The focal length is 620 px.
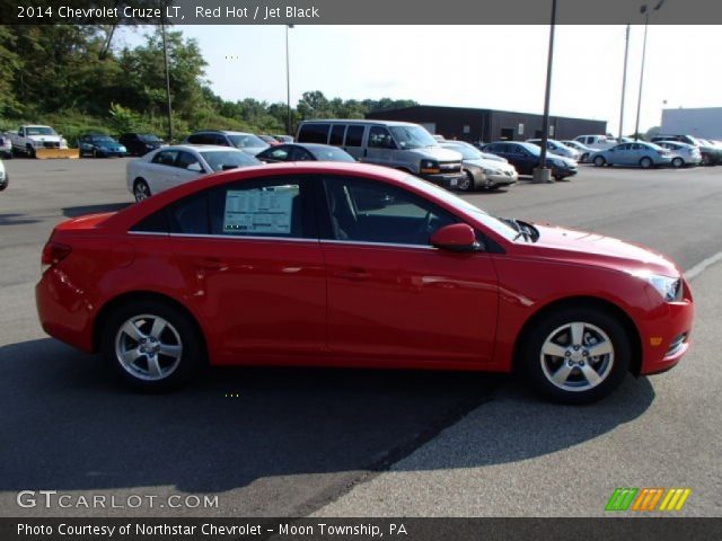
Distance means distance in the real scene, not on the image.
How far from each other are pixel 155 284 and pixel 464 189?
54.8 feet

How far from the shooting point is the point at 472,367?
13.8 ft

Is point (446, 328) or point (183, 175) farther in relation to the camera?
point (183, 175)

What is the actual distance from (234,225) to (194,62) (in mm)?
61257

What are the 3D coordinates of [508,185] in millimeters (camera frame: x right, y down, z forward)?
(4988, -2886, 20906)

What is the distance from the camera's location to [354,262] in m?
4.09

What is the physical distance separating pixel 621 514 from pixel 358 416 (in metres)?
1.65

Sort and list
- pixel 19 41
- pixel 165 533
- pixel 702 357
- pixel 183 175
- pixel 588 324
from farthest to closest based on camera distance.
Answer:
pixel 19 41 → pixel 183 175 → pixel 702 357 → pixel 588 324 → pixel 165 533

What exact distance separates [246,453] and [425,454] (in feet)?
3.39

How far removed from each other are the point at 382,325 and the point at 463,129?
203 feet

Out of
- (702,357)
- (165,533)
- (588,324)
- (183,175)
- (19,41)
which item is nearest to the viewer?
(165,533)

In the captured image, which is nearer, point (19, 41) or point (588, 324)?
point (588, 324)

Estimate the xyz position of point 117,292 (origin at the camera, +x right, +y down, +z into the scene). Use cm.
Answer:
(-167, 15, 423)

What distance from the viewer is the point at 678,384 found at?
15.0ft

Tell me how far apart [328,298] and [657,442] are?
2204 millimetres

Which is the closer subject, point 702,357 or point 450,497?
point 450,497

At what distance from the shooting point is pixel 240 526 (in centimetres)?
292

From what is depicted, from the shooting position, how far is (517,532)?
9.41 feet

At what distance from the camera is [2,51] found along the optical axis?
5078cm

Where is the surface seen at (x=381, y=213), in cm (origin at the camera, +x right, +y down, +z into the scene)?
(15, -41, 439)

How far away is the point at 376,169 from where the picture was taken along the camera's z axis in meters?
4.54

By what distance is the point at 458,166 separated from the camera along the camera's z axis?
685 inches

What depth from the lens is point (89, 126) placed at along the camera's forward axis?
52.1 m
